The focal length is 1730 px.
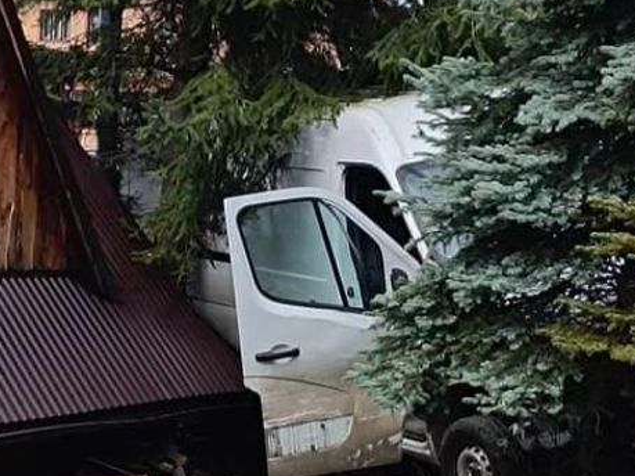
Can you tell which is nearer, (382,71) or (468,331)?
(468,331)

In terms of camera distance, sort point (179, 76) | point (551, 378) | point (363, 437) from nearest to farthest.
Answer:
point (551, 378), point (363, 437), point (179, 76)

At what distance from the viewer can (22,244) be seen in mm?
13001

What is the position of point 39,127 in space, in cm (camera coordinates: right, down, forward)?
(-211, -83, 1305)

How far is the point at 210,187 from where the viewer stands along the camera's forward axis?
46.5 ft

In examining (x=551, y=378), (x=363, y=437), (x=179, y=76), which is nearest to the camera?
(x=551, y=378)

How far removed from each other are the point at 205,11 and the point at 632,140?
202 inches

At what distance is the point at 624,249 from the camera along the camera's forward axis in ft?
34.4

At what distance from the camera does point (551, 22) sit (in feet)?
37.5

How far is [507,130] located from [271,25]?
393 cm

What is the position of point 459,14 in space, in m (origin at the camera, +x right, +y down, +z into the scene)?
(1.15, -1.81, 14.16)

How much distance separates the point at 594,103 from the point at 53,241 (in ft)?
15.0

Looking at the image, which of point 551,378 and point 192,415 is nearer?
point 551,378

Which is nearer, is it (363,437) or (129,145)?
(363,437)

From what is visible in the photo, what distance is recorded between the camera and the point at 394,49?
47.3ft

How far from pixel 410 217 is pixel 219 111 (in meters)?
2.09

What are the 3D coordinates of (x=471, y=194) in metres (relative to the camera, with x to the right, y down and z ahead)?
(0.98, -0.28, 11.16)

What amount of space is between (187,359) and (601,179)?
4.07m

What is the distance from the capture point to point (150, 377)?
13.1m

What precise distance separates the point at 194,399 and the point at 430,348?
2594 mm

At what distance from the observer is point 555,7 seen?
37.2ft

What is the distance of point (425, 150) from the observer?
523 inches

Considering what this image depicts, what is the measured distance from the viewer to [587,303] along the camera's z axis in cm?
1080
